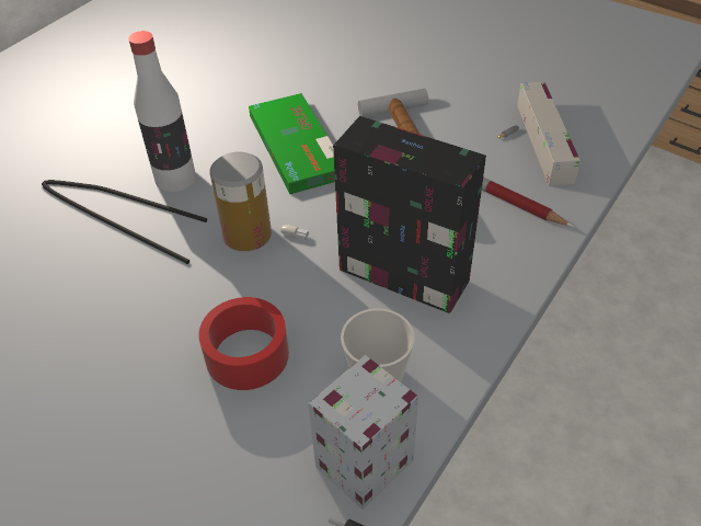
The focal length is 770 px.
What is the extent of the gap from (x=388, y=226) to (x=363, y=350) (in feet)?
0.48

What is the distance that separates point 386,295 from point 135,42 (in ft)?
1.45

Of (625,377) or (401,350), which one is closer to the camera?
(401,350)

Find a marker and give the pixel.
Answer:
(523, 202)

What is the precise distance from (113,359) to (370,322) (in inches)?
12.19

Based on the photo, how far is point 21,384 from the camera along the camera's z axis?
2.902 ft

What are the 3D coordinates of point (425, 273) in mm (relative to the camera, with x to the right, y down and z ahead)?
(89, 12, 912)

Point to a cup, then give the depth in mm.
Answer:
[379,340], 877 mm

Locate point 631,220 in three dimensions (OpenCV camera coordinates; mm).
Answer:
(874, -131, 2386)

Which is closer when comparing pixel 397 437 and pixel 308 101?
pixel 397 437

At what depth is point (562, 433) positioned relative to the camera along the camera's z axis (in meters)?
1.88

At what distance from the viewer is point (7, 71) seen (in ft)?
4.38

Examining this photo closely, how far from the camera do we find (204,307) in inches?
37.68

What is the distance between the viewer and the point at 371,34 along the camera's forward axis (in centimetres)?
139.1

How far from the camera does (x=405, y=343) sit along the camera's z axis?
848 mm

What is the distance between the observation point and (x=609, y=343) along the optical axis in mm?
2065

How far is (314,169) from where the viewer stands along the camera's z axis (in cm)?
110.1

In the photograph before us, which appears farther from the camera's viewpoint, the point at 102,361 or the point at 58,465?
the point at 102,361

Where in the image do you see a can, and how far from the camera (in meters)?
[241, 201], 0.952 meters

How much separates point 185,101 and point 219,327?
1.675 feet
